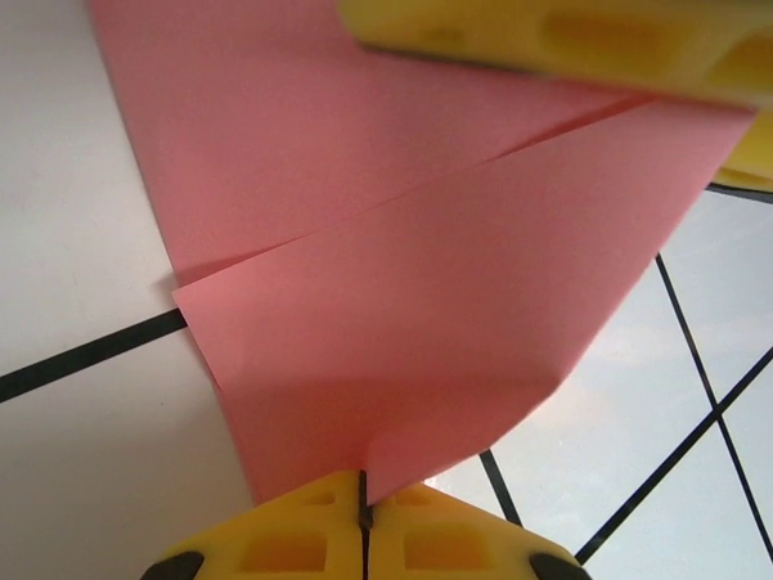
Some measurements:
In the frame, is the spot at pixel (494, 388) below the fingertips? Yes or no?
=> no
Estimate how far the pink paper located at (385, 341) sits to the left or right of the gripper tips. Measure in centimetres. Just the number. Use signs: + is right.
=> 0.4
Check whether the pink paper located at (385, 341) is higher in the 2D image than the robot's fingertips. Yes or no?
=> yes
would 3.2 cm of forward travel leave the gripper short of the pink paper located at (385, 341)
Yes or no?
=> no
